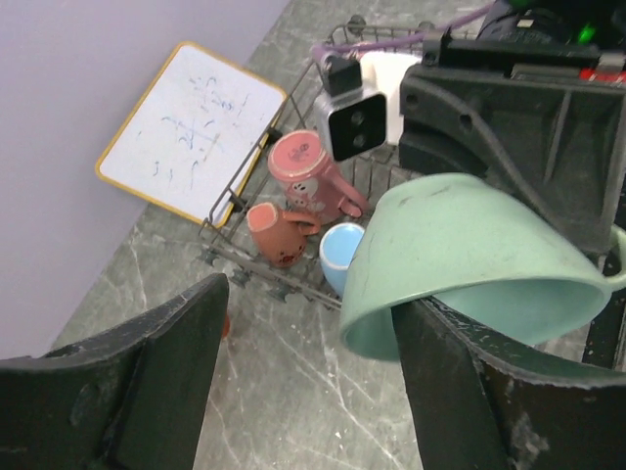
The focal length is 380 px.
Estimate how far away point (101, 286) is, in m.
0.66
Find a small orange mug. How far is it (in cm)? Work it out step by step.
Pixel: (279, 232)
Edges: (249, 209), (305, 247)
Apparent span = √((305 - 249)² + (247 - 209)²) = 68 px
Actual span ≈ 9.8 cm
Depth = focal length · actual span / apparent span = 380 · 9.8 / 68 = 54.8 cm
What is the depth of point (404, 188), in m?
0.16
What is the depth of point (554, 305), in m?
0.16
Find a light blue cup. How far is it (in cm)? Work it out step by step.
Pixel: (339, 242)
Edges: (327, 280), (347, 223)
Apparent span = √((347 - 327)² + (280 - 223)²) = 60 px
Actual span ≈ 7.1 cm
Depth = focal length · actual span / apparent span = 380 · 7.1 / 60 = 45.0 cm
